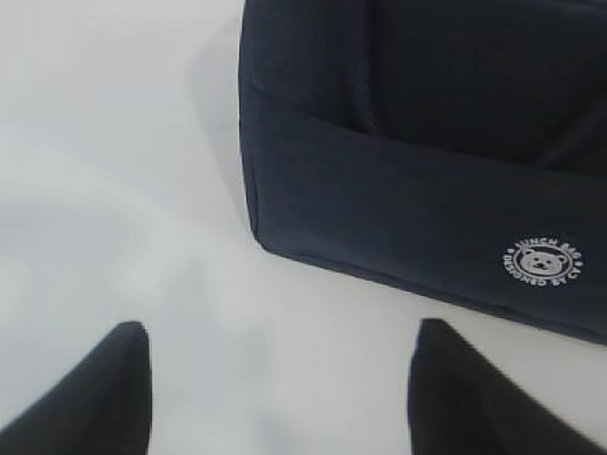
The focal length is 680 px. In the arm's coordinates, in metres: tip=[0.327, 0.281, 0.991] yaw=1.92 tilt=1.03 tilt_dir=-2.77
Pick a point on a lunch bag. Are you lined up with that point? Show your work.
Lunch bag: pixel (473, 87)
Spot straight below the gripper: below the picture
Offset right in the picture ≈ 0.076 m
Offset up in the picture ≈ 0.148 m
Picture right, in the arm's axes = (cos(yaw), sin(yaw)) = (cos(1.92), sin(1.92)) = (-0.342, 0.940)
Picture up, in the arm's axes = (-sin(yaw), cos(yaw)) = (-0.940, -0.342)
Move = offset right · picture right + offset up · picture up = 0.076 · (-0.342, 0.940) + 0.148 · (-0.940, -0.342) = (-0.165, 0.021) m
Target = tip + move = (0.327, 0.281) + (-0.165, 0.021) = (0.162, 0.302) m
Length of the move = √((-0.165)² + 0.021²) = 0.166 m
Lined up (within 0.02 m)? 0.166 ≥ 0.02, so no
